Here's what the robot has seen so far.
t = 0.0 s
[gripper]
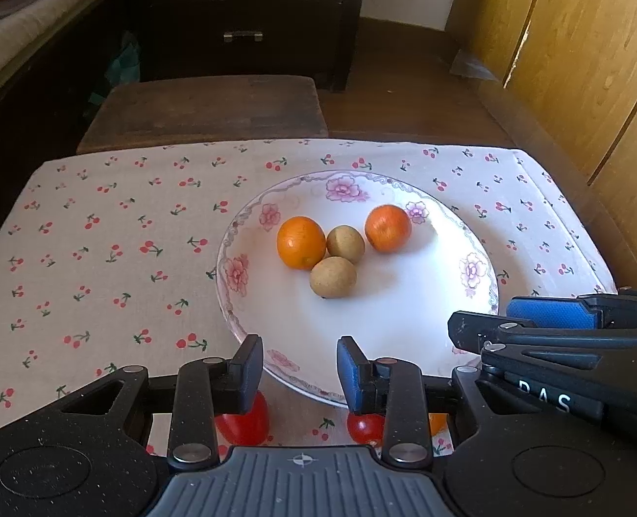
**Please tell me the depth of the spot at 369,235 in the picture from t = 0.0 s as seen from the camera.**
About 26.0 centimetres

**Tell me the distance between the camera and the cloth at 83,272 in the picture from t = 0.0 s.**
About 23.3 centimetres

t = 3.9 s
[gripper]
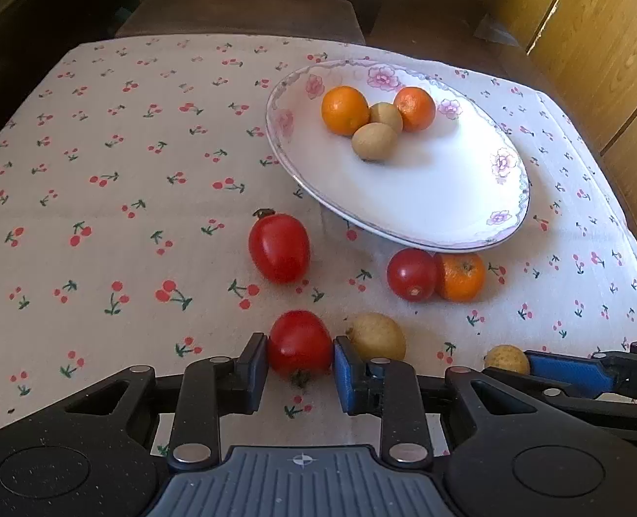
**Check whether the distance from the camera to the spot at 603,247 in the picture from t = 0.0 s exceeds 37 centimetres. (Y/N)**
Y

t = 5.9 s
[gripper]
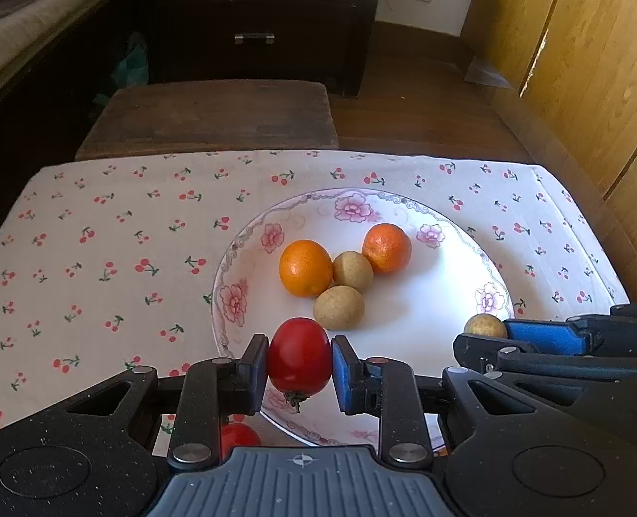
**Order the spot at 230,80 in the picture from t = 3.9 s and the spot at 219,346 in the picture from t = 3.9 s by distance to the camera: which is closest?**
The spot at 219,346 in the picture from t = 3.9 s

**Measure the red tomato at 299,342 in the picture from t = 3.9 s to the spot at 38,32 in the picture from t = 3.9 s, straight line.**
About 43.1 centimetres

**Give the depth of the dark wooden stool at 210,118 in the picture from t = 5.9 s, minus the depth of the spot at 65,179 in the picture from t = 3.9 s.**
17.1 centimetres

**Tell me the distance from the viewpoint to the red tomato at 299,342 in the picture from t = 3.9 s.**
About 14.2 centimetres

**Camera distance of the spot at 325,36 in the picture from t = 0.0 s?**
About 78.2 centimetres

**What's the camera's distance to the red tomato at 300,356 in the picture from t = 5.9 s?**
About 13.8 centimetres

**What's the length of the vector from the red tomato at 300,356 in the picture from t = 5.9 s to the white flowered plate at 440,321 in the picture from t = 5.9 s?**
About 13.0 centimetres

